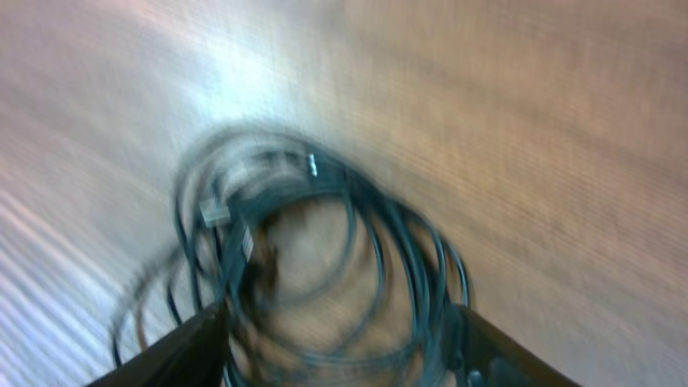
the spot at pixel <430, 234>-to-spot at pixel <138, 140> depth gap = 0.032 metres
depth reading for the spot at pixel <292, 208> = 0.186 metres
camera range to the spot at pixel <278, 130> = 0.196 metres
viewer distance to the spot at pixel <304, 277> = 0.178 metres
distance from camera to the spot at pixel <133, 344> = 0.183 metres
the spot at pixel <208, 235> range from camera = 0.189 metres
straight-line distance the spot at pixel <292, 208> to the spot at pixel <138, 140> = 0.105 metres
